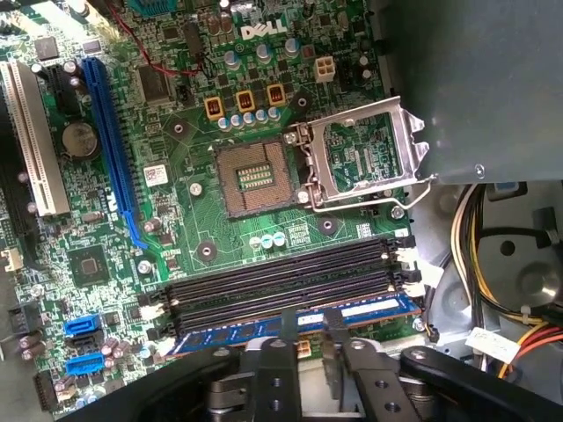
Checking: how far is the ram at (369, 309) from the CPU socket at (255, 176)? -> 3.9 inches
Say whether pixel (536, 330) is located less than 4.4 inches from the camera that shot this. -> no
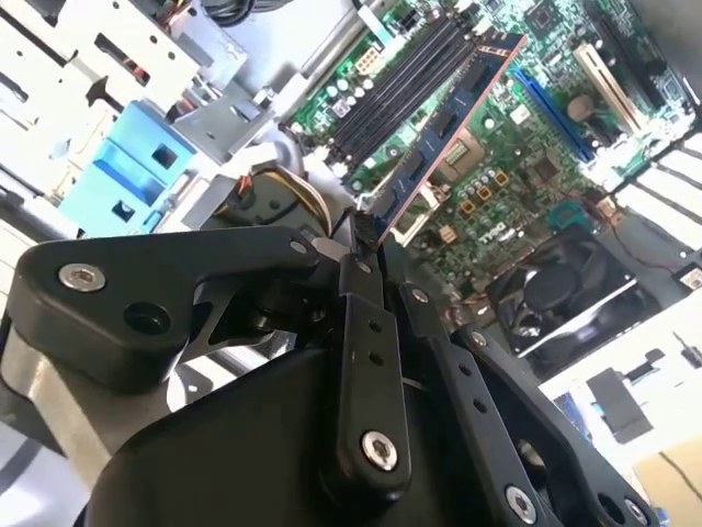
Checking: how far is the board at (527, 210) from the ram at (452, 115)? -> 11.1 inches
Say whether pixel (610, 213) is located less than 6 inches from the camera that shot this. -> no
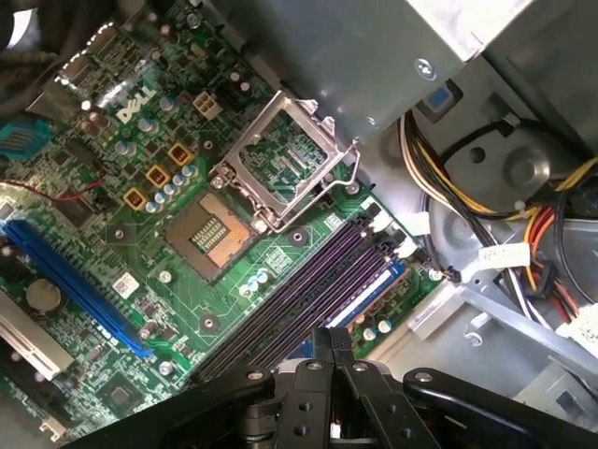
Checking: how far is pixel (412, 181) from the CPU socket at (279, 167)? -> 3.2 inches
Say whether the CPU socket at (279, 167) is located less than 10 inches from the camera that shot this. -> yes
